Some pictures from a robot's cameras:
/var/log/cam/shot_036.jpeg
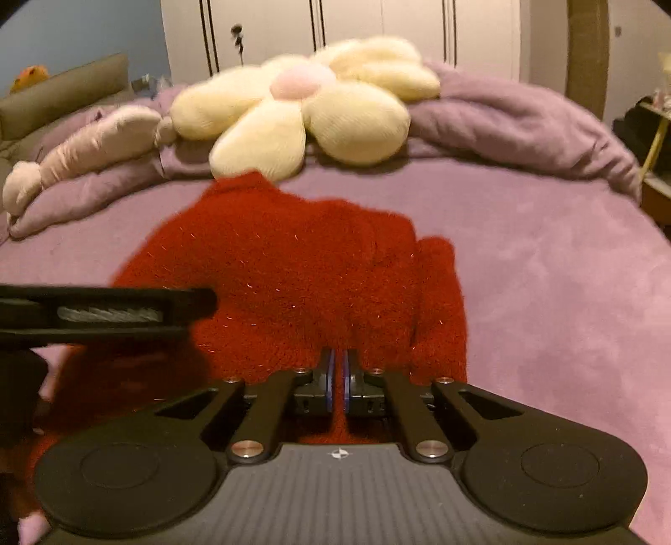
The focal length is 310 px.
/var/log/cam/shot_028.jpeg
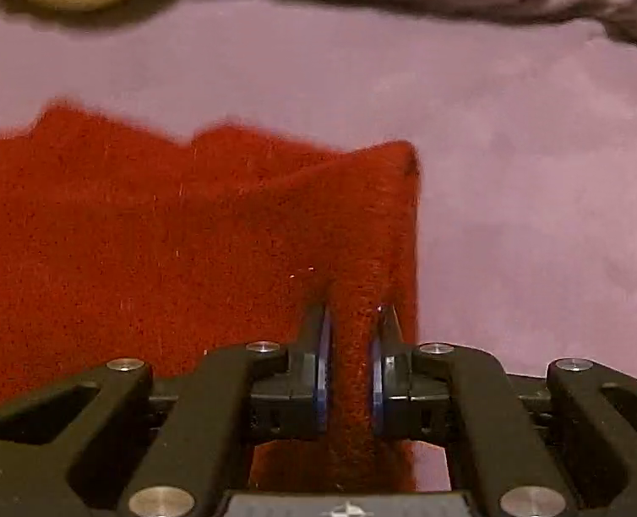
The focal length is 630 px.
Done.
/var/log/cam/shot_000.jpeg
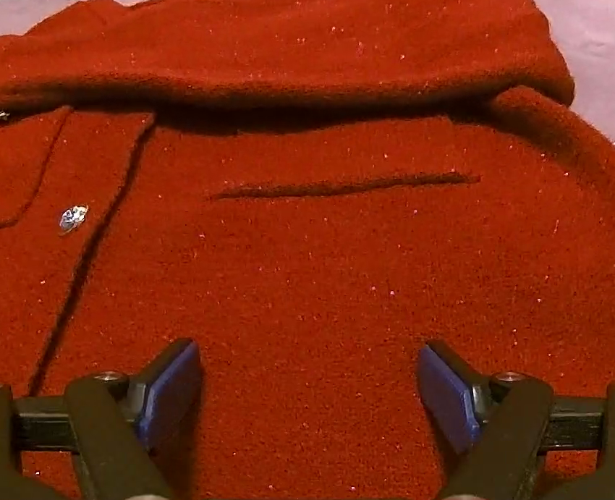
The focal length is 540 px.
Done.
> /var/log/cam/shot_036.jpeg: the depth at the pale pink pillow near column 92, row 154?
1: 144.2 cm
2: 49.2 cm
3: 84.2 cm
2
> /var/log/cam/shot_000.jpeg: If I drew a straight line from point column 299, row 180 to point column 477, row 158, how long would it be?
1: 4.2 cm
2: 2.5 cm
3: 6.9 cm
3
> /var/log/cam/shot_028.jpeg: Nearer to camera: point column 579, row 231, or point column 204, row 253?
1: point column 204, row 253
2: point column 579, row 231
1
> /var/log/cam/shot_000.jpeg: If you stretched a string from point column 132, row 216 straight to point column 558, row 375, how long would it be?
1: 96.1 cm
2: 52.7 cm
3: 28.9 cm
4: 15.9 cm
4
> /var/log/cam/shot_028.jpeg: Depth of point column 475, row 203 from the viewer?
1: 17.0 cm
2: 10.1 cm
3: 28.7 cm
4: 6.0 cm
3
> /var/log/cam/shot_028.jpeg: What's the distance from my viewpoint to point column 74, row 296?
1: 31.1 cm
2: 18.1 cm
2
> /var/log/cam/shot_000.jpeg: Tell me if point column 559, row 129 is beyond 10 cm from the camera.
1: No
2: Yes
2
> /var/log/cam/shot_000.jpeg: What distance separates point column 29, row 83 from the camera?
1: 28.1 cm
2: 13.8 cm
1
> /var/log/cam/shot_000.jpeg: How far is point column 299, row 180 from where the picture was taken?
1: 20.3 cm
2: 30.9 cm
1
